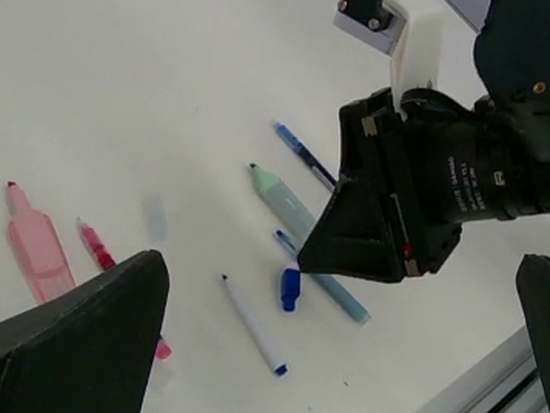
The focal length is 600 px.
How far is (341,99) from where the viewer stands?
650mm

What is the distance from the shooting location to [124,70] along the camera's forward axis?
56.6cm

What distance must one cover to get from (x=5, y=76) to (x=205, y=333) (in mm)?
271

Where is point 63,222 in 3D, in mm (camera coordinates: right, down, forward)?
(-150, 11, 454)

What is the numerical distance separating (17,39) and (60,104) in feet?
0.26

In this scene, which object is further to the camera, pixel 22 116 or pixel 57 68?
pixel 57 68

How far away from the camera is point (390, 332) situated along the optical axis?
488 millimetres

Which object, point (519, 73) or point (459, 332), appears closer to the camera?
point (519, 73)

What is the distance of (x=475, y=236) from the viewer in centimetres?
59.4

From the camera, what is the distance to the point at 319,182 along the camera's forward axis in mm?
564

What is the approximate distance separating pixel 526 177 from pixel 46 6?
0.48 m

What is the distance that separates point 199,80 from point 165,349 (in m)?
0.28

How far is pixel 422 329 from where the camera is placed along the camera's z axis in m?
0.50

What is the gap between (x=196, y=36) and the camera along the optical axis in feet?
2.07

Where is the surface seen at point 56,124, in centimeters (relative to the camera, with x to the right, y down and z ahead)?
(-17.3, -6.6, 50.4)

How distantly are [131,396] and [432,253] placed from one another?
211mm

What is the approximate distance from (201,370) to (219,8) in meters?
0.42

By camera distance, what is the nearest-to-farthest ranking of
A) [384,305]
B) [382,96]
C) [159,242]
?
[382,96] < [159,242] < [384,305]

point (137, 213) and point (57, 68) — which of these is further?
point (57, 68)

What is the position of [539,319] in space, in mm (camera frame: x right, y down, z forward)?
(60, 26, 130)

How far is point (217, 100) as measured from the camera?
58.3 cm

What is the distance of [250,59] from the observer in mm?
638

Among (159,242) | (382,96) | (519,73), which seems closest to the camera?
(519,73)
